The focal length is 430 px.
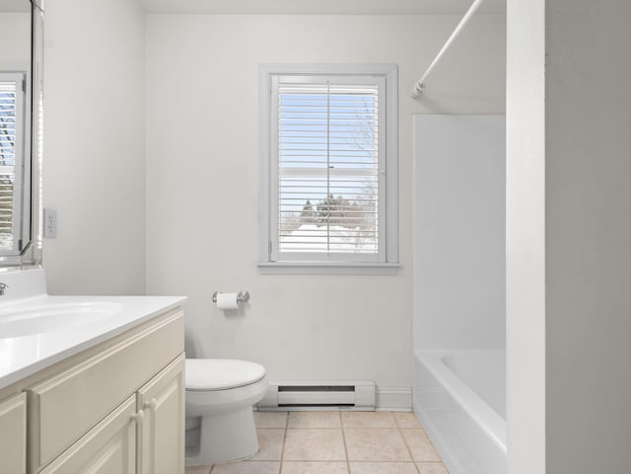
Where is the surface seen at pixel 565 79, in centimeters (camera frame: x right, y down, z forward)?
(53, -33, 91)

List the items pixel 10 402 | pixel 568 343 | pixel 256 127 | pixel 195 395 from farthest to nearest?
pixel 256 127
pixel 195 395
pixel 568 343
pixel 10 402

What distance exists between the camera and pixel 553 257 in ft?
3.00

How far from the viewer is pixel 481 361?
8.11ft

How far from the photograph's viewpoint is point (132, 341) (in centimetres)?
112

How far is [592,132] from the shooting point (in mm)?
918

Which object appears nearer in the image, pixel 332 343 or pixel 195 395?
pixel 195 395

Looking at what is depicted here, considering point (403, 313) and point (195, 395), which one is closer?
point (195, 395)

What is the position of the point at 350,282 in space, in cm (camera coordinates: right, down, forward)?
(21, 27, 253)

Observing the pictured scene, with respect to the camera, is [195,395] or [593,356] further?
[195,395]

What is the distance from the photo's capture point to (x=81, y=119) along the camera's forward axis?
188 cm

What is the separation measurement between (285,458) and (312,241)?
3.75 feet

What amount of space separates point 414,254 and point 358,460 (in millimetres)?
1144

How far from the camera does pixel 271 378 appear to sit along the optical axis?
8.29 ft

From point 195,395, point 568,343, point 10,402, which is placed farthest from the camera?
point 195,395

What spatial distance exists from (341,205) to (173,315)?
1345 millimetres

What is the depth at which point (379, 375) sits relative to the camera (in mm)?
2537

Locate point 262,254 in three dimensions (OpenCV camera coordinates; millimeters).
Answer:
(-309, 101, 2521)

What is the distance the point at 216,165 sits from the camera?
2531 millimetres

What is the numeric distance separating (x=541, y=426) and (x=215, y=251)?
1.96 m

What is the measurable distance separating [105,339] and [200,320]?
160 centimetres

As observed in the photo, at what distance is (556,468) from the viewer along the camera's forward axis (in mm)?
915

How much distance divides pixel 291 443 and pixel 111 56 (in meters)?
2.11
